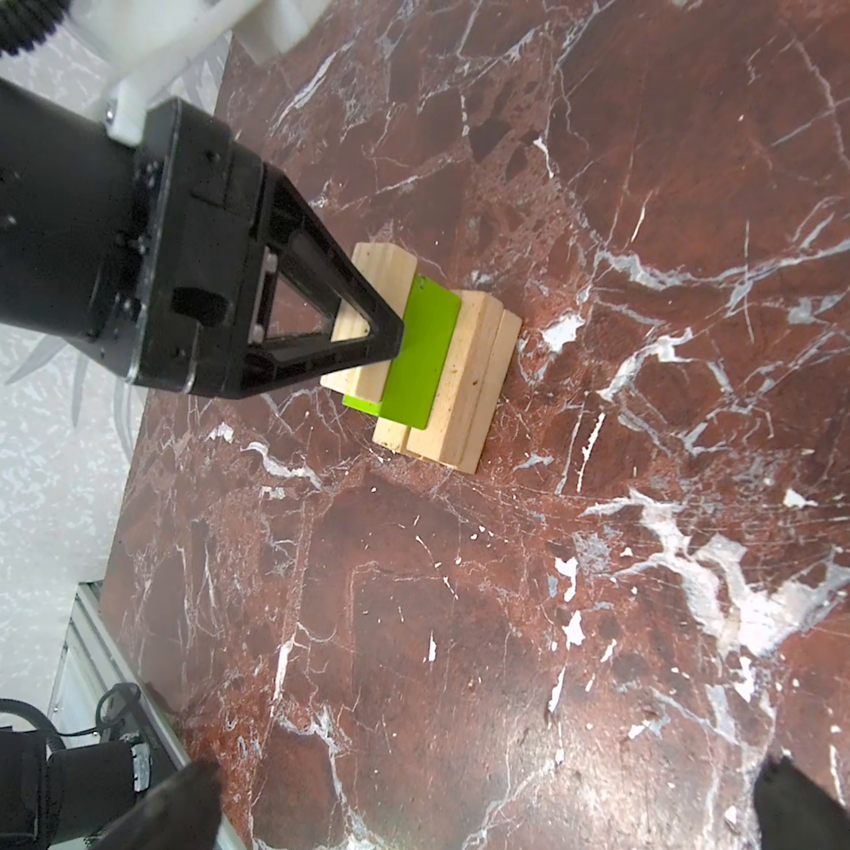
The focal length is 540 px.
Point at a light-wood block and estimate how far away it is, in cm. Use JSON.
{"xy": [440, 441], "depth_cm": 24.7}
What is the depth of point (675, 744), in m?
0.190
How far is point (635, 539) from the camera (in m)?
0.210
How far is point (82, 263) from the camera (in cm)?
13.9
